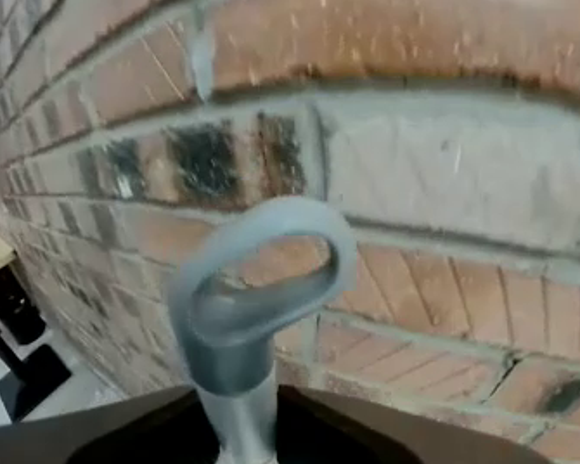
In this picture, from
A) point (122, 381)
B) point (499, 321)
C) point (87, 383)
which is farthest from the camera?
point (87, 383)

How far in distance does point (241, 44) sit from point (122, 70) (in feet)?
0.306

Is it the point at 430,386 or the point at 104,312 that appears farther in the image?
the point at 104,312

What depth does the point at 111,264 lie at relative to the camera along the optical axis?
0.269m

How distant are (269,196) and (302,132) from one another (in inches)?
1.50

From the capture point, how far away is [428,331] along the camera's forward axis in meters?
0.132

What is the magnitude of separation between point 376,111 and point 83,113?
0.728 feet

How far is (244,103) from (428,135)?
82 mm

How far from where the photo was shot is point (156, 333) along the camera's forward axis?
30.1cm

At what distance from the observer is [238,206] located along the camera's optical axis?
0.149m

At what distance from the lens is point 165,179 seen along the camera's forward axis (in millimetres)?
164

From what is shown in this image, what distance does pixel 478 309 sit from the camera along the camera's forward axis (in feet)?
0.377

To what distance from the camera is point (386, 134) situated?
0.102m

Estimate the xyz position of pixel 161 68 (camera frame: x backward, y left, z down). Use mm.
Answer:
(-128, 70, -96)

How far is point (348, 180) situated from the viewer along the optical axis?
0.117 m

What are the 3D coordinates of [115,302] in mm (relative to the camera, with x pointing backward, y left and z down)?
(-323, 256, 100)

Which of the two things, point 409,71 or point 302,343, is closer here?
point 409,71
